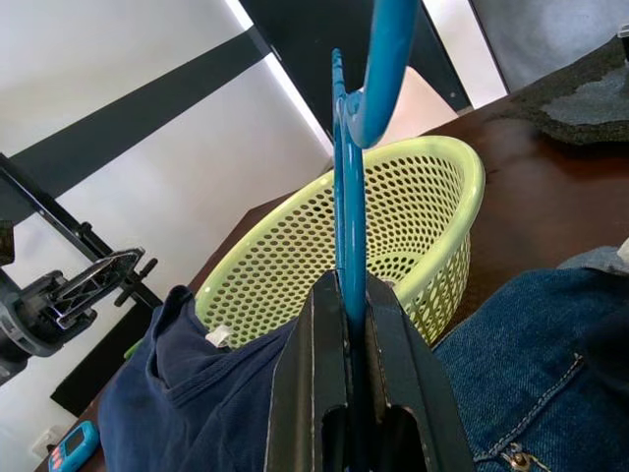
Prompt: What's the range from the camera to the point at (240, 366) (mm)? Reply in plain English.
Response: Its depth is about 238 mm.

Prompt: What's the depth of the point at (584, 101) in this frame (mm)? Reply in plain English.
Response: About 402 mm from the camera.

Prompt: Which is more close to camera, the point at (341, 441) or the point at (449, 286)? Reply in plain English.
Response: The point at (341, 441), by the look of it.

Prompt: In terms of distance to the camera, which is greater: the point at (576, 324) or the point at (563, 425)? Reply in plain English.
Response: The point at (576, 324) is farther.

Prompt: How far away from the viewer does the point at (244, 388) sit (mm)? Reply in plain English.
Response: 218 mm, roughly.

